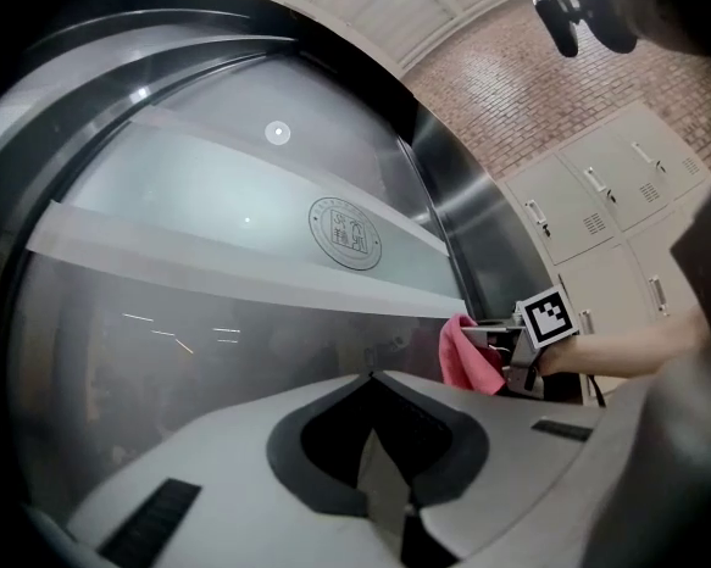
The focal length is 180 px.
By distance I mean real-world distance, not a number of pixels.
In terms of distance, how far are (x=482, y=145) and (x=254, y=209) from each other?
1566 millimetres

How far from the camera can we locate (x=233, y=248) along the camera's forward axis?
13.8 centimetres

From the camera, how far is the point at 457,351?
26.0 centimetres

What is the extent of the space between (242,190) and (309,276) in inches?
4.52

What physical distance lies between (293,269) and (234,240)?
0.190 ft

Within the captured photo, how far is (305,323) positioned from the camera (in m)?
0.160

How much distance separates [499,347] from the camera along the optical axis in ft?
0.702

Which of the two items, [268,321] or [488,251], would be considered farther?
[488,251]

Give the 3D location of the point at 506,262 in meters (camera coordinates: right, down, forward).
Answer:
(0.424, -0.061, 0.426)

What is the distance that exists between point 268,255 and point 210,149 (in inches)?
6.13

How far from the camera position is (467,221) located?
51.9 cm

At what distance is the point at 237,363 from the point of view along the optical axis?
0.381ft

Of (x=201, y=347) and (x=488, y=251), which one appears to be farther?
(x=488, y=251)

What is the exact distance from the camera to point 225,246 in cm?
13.4

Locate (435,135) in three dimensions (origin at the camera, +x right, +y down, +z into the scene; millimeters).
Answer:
(358, -673, 656)

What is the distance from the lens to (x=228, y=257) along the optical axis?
13.4 cm

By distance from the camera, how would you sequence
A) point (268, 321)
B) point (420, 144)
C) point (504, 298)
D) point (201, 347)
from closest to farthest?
point (201, 347) < point (268, 321) < point (504, 298) < point (420, 144)

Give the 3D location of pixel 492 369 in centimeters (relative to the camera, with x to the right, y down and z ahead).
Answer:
(20.2, 12.8, 21.9)

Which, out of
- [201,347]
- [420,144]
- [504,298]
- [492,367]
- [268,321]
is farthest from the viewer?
[420,144]

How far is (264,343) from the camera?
133 mm

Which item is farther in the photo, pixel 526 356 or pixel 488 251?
pixel 488 251

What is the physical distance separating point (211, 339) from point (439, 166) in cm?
83.9

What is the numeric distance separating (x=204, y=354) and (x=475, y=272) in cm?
59.5
